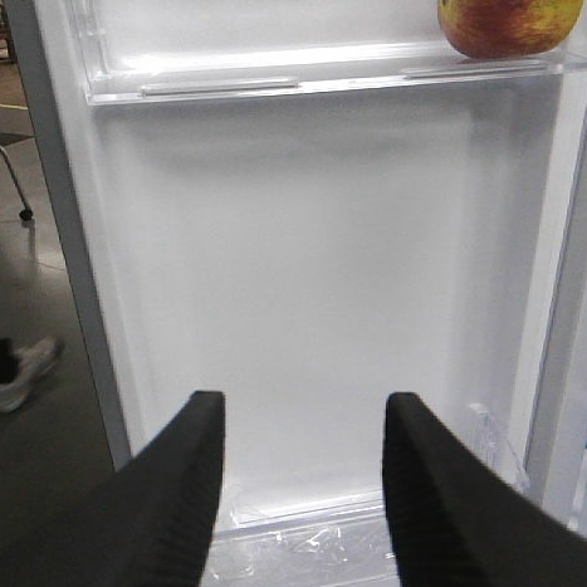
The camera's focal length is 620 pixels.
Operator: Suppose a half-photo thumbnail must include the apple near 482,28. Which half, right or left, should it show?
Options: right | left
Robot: right
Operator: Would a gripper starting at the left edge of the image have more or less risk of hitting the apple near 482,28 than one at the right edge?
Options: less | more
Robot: less
